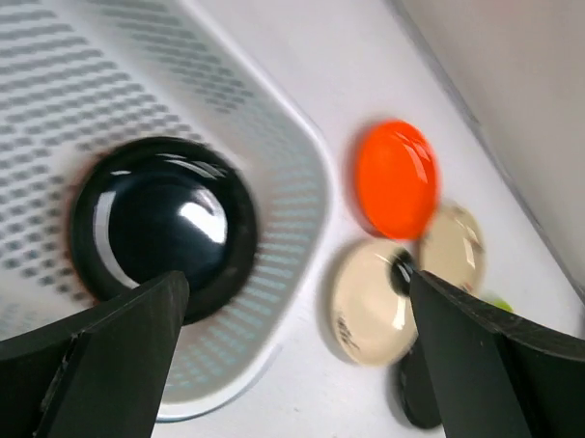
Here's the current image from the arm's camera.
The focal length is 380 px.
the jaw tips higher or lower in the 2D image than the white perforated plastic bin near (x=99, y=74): lower
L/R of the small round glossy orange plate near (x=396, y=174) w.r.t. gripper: right
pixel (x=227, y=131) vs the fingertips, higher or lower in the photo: higher
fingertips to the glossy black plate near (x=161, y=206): 199 mm
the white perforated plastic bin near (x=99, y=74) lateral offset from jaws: left: 157 mm
